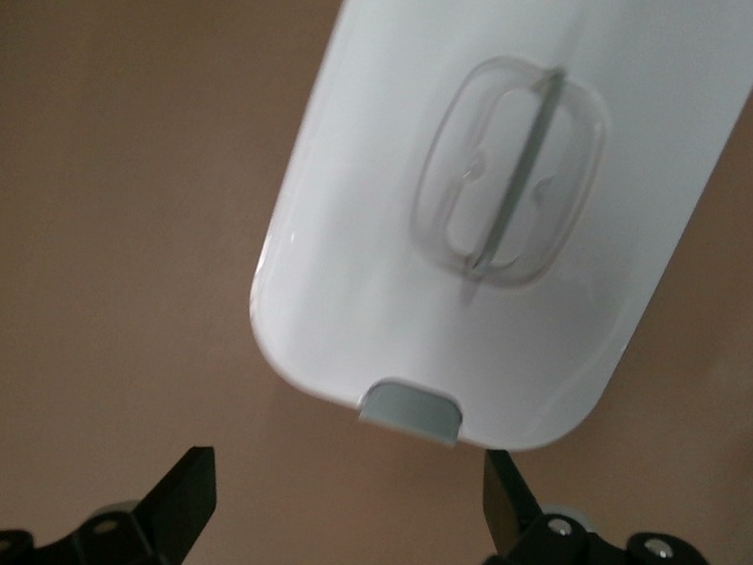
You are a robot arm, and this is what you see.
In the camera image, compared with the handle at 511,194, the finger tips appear lower.
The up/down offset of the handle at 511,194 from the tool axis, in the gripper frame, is 107 mm up.
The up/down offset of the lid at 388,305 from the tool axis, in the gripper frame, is 42 mm up.
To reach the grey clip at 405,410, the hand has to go right.
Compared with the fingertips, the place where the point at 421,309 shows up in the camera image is higher.
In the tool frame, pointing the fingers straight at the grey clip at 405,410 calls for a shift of 26 mm right and 26 mm down.
